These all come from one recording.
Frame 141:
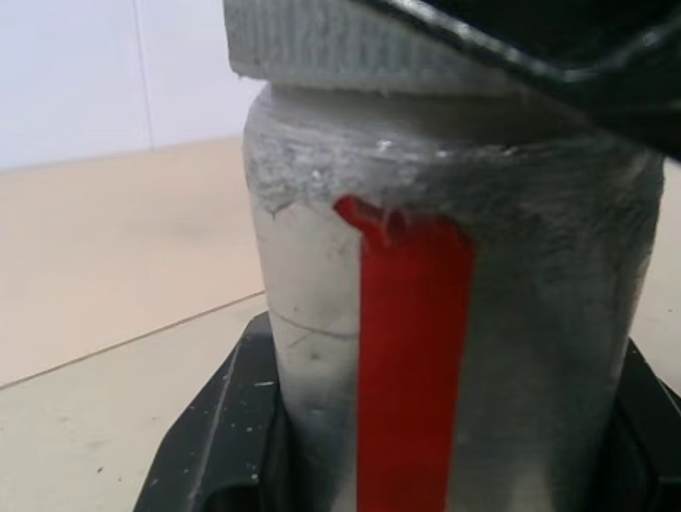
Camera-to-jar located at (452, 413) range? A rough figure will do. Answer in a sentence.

Along the camera's viewing axis, the jar located at (452, 413) is 0.06 metres out.

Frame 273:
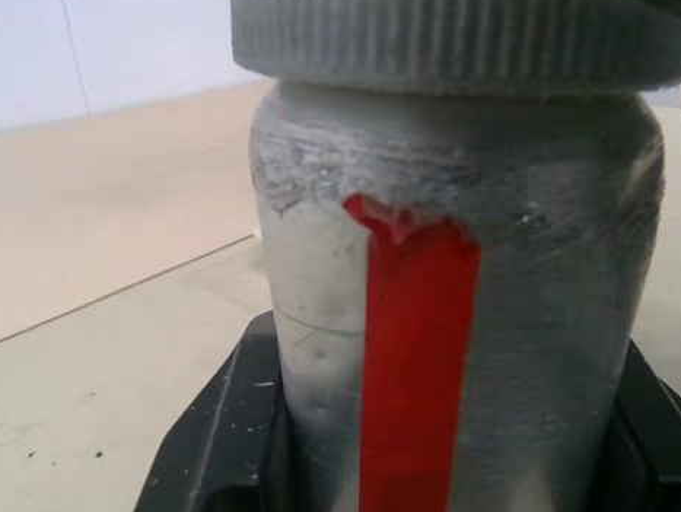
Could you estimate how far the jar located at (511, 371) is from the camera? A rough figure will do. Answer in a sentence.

Relative to the camera, the jar located at (511, 371) sits at a depth of 0.06 metres.

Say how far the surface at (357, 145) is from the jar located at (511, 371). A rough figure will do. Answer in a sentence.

The distance separating the surface at (357, 145) and the jar located at (511, 371) is roughly 0.03 metres.

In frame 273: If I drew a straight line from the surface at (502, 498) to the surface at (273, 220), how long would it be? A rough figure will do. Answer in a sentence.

A string stretched from the surface at (502, 498) to the surface at (273, 220) would measure 0.04 metres.

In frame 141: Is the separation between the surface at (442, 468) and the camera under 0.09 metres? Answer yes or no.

yes

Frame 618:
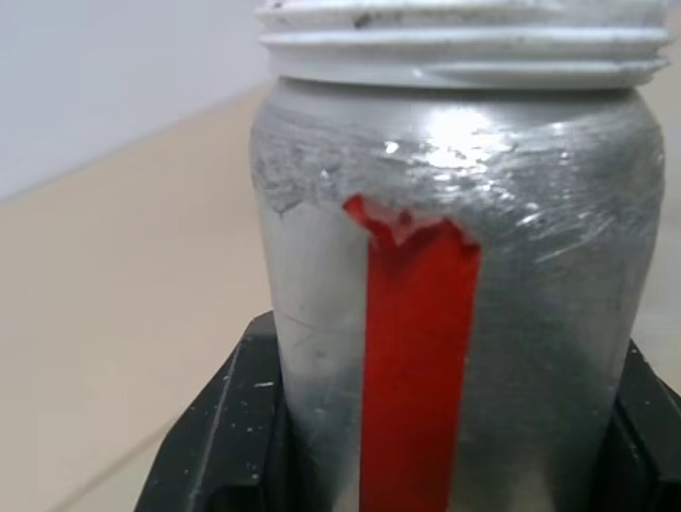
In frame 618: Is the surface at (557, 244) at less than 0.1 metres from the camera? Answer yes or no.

yes

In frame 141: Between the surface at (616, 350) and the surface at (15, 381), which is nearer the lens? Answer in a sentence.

The surface at (15, 381) and the surface at (616, 350) differ in depth, and the closer of them is the surface at (616, 350).

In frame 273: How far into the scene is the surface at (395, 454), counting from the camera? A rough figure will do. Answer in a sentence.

The surface at (395, 454) sits 0.06 metres from the camera.

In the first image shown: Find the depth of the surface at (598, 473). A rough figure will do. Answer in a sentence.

The depth of the surface at (598, 473) is 0.07 metres.

